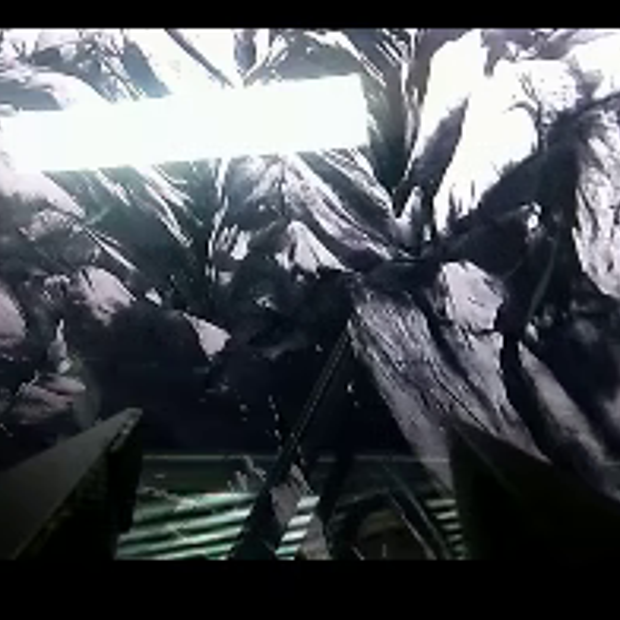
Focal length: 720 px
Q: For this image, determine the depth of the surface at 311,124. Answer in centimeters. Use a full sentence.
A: The camera sees the surface at 311,124 at a depth of 29.9 centimeters.
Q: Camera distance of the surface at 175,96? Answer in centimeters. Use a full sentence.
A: The camera sees the surface at 175,96 at a depth of 30.9 centimeters.
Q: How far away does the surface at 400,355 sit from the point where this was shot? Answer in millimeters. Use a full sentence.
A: From the viewpoint of this photo, the surface at 400,355 is 337 millimeters away.
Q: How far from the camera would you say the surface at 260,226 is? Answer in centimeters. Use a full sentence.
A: From the viewpoint of this photo, the surface at 260,226 is 32.7 centimeters away.
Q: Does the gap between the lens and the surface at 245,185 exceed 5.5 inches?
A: yes
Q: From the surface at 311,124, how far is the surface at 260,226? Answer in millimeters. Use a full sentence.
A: The segment joining the surface at 311,124 and the surface at 260,226 has a length of 52 millimeters.
